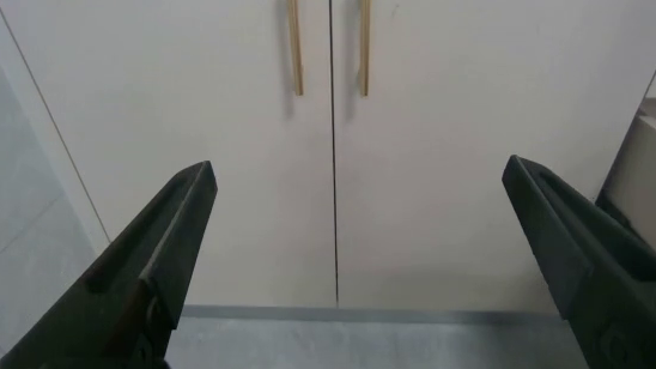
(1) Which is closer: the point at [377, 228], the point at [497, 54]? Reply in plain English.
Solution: In this photo, of the point at [377, 228] and the point at [497, 54], the one closer to the camera is the point at [497, 54].
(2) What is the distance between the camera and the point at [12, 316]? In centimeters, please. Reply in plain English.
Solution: The distance from the camera to the point at [12, 316] is 53.3 cm.
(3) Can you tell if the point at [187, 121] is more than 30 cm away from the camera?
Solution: Yes
